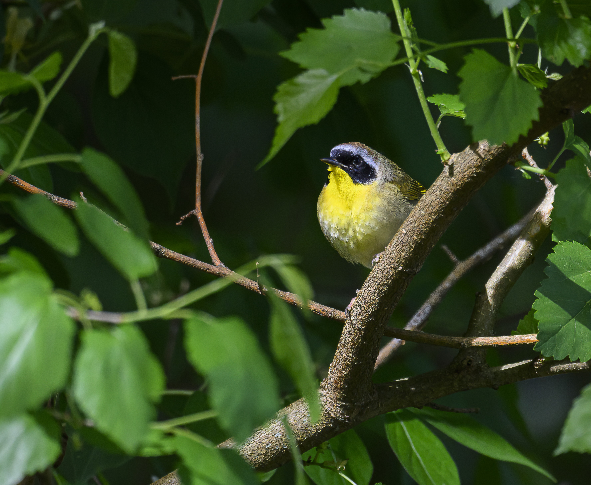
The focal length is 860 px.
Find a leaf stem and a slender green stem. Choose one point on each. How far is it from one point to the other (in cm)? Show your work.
Leaf stem: at (509, 36), depth: about 39.8 cm
Slender green stem: at (184, 420), depth: about 35.8 cm
Gap across the image: about 22.4 cm
Depth gap = 39.8 - 35.8 = 4.0 cm
Straight-line distance = sqrt(gap across the image^2 + depth gap^2) = sqrt(22.4^2 + 4.0^2) = 22.8 cm
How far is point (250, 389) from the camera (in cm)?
32.3
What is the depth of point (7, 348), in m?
0.310
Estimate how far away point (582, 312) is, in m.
0.440
